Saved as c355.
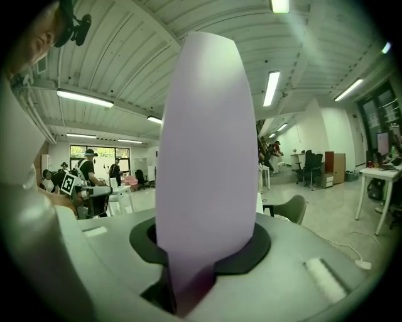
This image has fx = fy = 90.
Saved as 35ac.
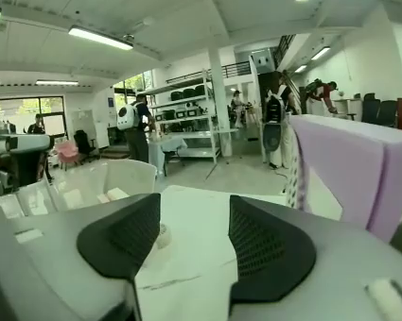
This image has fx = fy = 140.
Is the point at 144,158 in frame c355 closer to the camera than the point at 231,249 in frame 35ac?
no

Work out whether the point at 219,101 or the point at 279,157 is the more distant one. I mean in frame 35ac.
point at 219,101

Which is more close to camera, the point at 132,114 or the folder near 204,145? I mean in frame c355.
folder near 204,145

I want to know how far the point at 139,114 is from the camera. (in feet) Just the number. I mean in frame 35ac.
7.4

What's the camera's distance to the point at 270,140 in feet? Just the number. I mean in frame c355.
18.6

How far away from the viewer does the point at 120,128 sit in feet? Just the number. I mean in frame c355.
10.4

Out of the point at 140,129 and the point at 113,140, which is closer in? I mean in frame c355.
point at 140,129

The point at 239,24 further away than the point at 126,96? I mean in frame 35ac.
no

